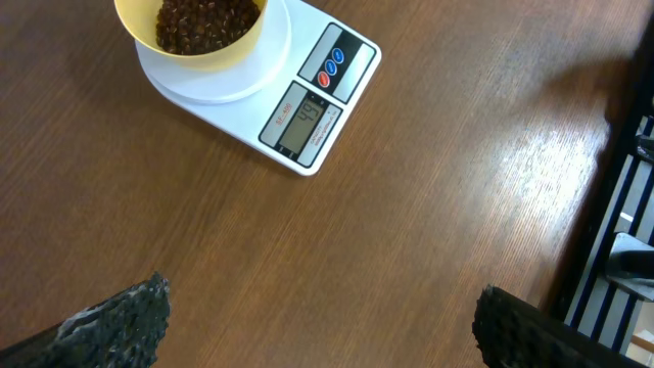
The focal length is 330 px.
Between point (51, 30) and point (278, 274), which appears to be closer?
point (278, 274)

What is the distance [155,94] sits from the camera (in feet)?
1.08

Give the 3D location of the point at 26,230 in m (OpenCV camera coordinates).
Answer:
(-0.276, 0.042, 0.300)

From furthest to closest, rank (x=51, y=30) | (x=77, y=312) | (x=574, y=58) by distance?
1. (x=574, y=58)
2. (x=51, y=30)
3. (x=77, y=312)

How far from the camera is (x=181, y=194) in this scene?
31.3 cm

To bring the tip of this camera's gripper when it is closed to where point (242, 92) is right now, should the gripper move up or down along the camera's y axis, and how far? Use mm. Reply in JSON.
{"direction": "up", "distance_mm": 117}

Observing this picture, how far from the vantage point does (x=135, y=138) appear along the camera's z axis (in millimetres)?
320

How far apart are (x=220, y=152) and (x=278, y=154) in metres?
0.06

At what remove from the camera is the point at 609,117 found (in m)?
0.35

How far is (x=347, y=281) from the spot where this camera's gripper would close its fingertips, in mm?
220

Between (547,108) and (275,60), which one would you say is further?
(547,108)

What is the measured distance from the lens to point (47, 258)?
29.7 cm

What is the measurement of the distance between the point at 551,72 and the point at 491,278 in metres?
0.23

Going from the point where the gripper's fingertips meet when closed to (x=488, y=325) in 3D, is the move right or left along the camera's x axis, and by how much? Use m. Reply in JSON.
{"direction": "right", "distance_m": 0.047}

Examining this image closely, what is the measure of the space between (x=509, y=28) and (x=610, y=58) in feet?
0.39

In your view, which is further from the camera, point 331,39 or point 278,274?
point 331,39

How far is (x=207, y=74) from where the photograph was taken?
11.55 inches

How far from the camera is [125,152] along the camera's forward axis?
317mm

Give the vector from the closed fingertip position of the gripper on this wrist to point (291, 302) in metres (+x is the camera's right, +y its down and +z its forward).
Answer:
(-0.032, 0.073, 0.206)

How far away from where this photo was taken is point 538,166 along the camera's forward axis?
1.106 feet

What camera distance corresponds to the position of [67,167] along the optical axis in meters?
0.31

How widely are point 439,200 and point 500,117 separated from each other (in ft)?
0.37

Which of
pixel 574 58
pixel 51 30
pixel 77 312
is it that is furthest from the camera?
pixel 574 58

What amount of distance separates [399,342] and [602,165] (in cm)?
27.8

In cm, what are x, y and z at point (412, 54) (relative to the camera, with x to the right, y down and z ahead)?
(9.0, -13.8, 35.2)

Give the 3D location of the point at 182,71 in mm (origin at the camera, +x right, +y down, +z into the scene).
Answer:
(-129, -101, 293)

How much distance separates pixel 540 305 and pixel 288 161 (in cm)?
27.4
